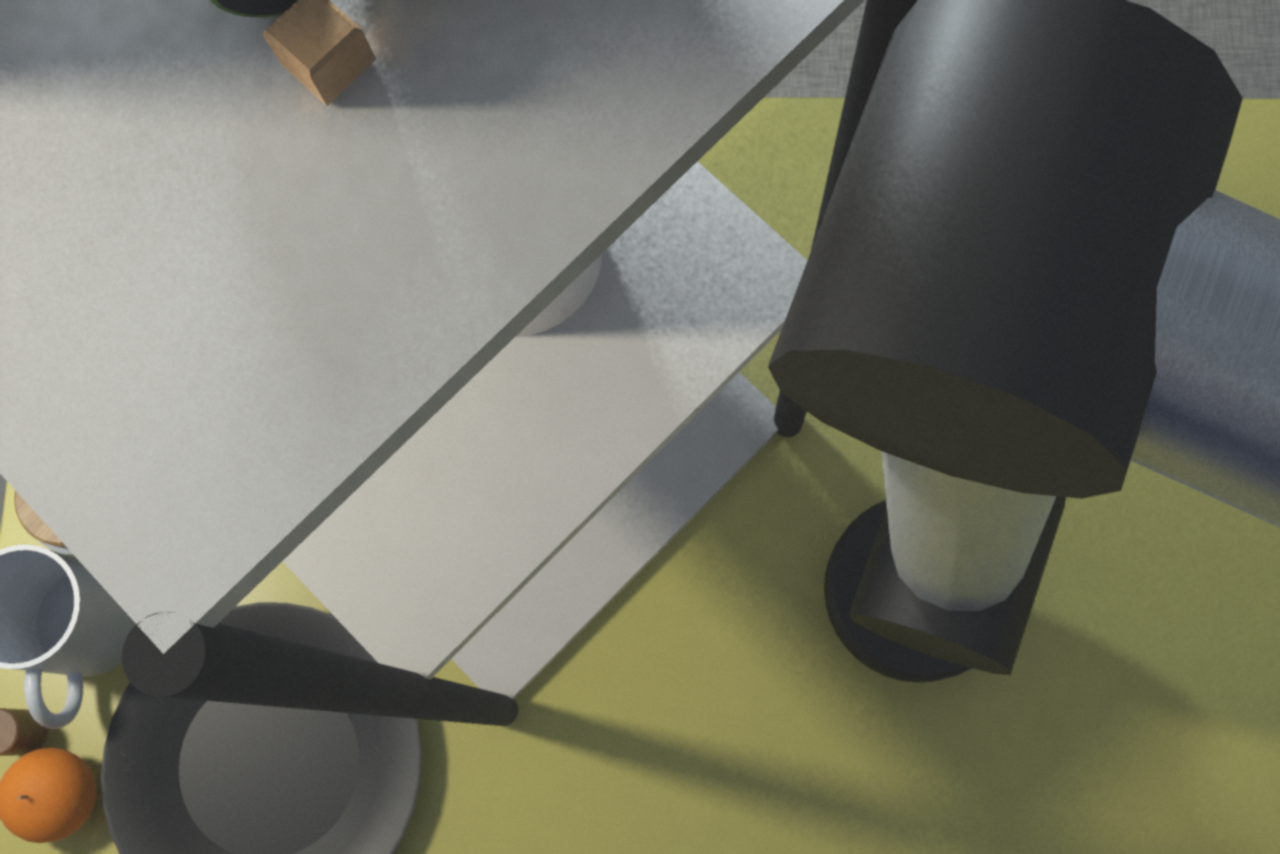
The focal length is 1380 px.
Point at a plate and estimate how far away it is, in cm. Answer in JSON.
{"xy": [259, 765], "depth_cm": 94.2}
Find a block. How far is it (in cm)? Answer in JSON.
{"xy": [320, 47], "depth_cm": 36.4}
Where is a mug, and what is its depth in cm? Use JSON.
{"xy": [46, 620], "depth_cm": 97.1}
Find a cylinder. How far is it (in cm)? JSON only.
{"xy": [20, 732], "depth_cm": 91.7}
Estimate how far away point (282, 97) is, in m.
0.382
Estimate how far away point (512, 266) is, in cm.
36.8
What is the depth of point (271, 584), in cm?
97.4
